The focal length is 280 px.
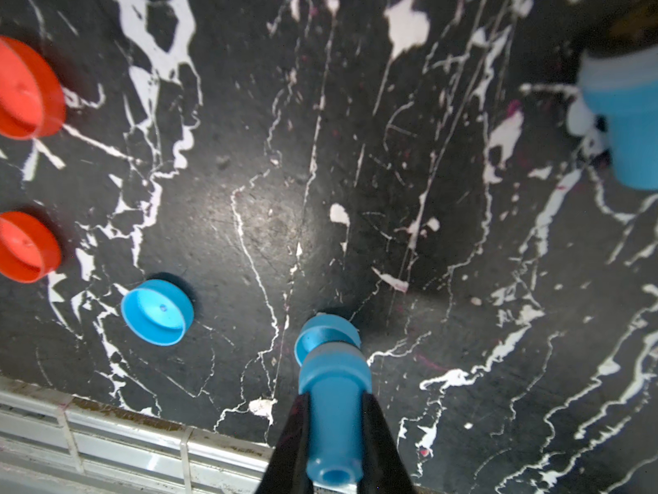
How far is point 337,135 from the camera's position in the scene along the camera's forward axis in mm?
83

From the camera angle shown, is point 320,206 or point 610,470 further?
point 610,470

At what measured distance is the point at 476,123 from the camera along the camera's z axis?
76mm

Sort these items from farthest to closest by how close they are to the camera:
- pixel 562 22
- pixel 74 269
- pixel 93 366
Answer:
pixel 93 366
pixel 74 269
pixel 562 22

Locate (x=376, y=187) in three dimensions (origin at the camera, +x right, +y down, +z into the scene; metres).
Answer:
(0.015, -0.018, 0.087)

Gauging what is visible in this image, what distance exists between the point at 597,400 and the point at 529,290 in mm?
61

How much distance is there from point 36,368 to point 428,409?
0.661 feet

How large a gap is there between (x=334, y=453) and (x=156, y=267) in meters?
0.092

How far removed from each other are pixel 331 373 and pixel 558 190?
0.084 m

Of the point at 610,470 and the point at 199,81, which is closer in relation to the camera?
the point at 199,81

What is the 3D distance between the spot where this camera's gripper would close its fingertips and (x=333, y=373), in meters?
0.023

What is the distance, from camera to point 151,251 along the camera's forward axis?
0.110 meters

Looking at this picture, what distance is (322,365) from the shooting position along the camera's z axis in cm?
8.2

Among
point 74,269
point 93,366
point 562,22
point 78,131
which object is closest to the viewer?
point 562,22

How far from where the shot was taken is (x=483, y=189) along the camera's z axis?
8.3 cm

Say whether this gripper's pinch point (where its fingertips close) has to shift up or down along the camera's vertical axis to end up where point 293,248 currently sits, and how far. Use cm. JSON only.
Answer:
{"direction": "up", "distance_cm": 5.1}

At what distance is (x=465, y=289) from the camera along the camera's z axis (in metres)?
0.097

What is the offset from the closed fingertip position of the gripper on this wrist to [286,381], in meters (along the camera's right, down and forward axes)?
(-0.024, 0.007, 0.034)

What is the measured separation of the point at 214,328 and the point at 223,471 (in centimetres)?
10.3

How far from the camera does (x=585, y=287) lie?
90 mm

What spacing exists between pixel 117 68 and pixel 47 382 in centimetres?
16.5

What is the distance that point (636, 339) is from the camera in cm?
9.4

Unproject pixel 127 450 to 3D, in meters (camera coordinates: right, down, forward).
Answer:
(-0.122, 0.116, 0.173)

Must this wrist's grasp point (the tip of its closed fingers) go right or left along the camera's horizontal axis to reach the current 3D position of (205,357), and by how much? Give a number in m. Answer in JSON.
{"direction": "left", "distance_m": 0.061}

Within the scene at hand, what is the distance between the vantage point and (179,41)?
8.0 cm

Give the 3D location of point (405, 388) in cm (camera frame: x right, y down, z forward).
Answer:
(3.4, 5.8, 11.9)

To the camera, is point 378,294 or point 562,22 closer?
point 562,22
